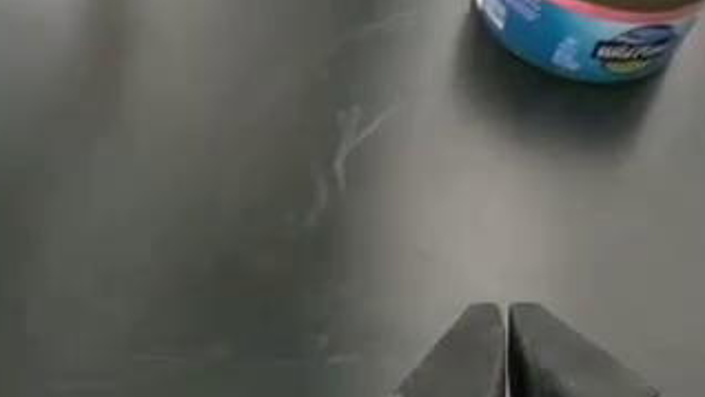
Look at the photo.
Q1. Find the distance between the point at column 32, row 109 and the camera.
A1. 22.2 cm

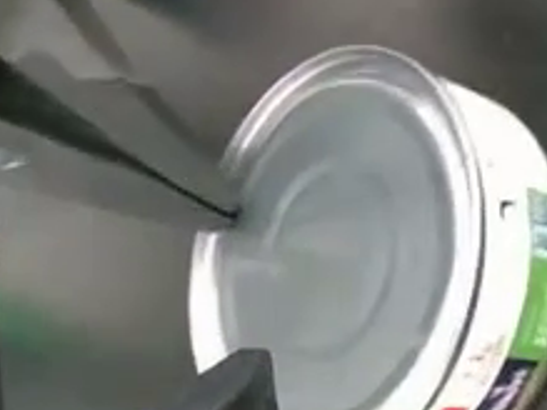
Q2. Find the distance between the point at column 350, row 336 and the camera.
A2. 15.1 cm

